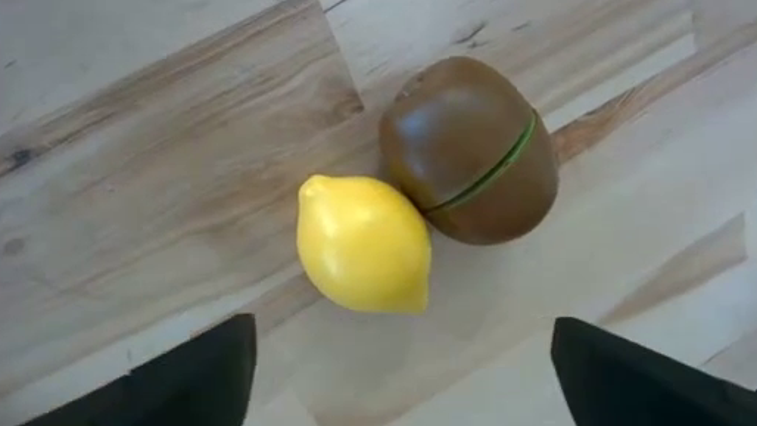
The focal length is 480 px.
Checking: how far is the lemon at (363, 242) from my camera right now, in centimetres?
Roughly 14.6 cm.
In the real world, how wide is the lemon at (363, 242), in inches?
Approximately 1.7 in.
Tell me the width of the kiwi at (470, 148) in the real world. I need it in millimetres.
Best guess: 64 mm.
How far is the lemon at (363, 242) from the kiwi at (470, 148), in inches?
Just about 1.7 in.
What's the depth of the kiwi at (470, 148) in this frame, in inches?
Close to 5.7 in.
